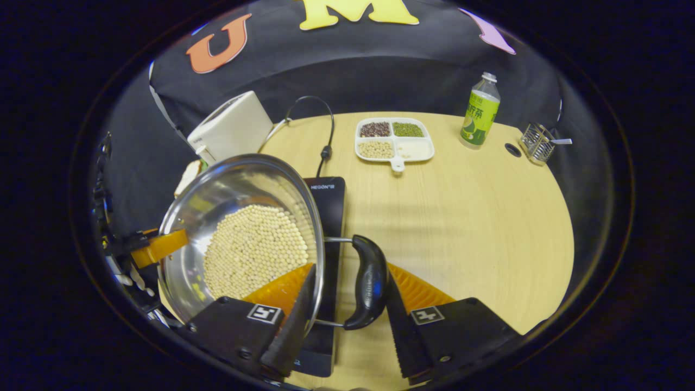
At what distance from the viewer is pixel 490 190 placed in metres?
0.246

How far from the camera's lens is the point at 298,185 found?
15.1 cm

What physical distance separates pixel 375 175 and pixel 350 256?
16.5 centimetres

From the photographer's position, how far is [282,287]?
0.321 feet

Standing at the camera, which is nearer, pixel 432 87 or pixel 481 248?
pixel 481 248

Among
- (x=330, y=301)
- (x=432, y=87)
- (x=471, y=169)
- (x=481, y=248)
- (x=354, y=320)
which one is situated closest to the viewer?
(x=354, y=320)

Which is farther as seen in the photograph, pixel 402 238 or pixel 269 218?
pixel 402 238

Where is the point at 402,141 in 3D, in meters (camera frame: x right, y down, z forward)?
(0.109, -0.135, 0.325)

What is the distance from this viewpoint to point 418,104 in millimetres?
472

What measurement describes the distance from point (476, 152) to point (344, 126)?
1.078 ft

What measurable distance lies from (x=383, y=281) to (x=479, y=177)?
301mm

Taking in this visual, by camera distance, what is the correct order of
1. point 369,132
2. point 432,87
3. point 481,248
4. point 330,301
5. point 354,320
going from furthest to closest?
point 432,87 → point 369,132 → point 481,248 → point 330,301 → point 354,320

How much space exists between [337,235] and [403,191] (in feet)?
0.483

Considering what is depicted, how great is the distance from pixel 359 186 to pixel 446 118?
14.46 inches

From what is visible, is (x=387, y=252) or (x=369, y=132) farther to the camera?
(x=369, y=132)

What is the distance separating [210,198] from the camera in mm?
204

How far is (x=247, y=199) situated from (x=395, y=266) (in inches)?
8.43

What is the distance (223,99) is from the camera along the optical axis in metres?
0.413

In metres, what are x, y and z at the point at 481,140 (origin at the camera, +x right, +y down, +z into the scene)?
(0.290, -0.147, 0.278)

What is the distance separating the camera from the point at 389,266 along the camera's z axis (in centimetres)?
13.3

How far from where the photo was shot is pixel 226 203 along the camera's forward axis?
0.715 ft

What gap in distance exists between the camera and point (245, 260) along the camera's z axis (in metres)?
0.176

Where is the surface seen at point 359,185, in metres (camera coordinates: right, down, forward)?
(0.018, -0.028, 0.296)
